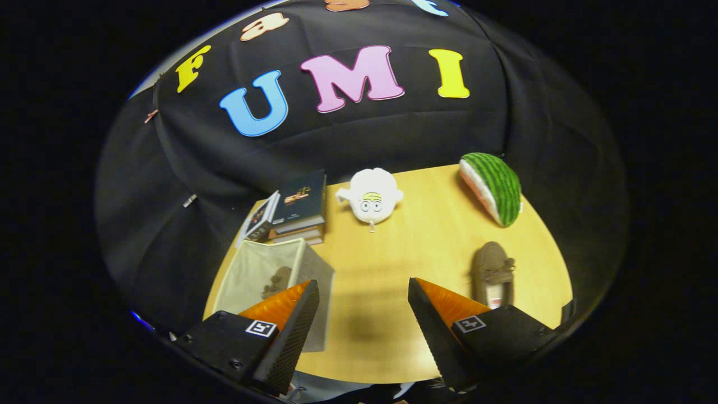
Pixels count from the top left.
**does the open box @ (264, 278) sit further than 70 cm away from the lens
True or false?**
False

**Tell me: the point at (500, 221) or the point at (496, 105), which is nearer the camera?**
The point at (500, 221), it seems.

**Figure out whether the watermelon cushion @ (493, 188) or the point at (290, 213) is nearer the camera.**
the watermelon cushion @ (493, 188)

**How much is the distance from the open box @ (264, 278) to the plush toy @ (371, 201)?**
Roughly 39.5 cm.

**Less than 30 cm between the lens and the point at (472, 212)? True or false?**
False

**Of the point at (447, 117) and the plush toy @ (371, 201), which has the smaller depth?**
The nearer one is the plush toy @ (371, 201).

